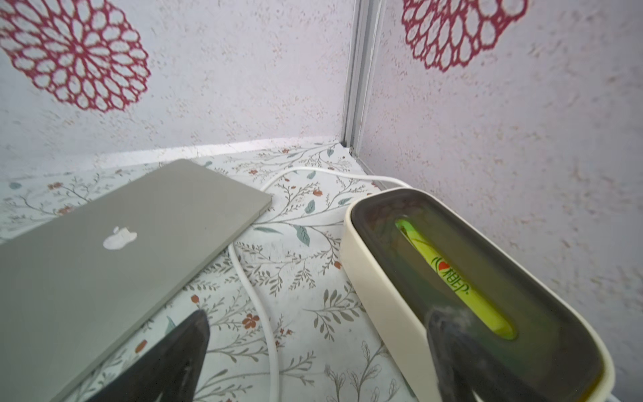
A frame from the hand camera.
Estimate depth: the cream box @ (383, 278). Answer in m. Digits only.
0.179

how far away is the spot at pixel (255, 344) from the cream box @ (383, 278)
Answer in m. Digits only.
0.127

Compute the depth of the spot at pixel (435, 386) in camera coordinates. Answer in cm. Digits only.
15.0

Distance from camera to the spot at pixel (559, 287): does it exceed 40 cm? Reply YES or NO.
NO

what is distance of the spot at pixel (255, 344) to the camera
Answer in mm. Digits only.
201

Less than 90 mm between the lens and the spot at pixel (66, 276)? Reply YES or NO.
NO

